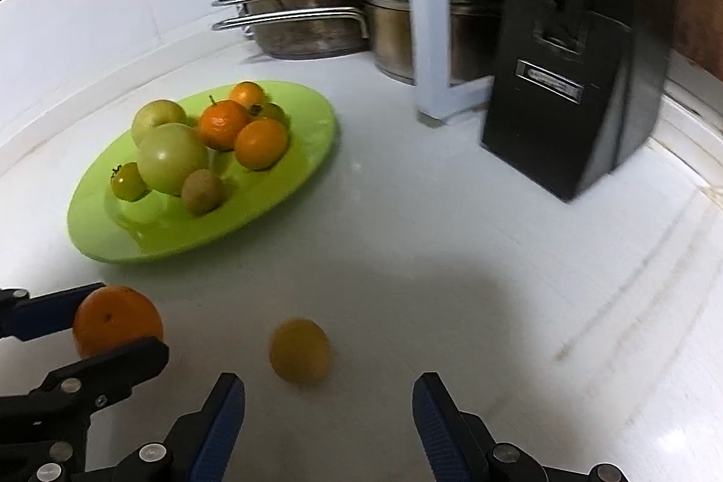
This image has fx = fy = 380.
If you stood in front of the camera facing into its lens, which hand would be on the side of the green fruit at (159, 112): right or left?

right

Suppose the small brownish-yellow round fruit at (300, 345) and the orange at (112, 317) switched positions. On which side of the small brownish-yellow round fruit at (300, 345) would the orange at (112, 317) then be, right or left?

right

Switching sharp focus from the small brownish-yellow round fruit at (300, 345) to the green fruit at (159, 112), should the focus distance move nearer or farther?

farther

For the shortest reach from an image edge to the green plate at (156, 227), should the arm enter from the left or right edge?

left

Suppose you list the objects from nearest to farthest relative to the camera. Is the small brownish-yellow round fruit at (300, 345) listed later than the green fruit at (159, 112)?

no

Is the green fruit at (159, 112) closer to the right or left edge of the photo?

left

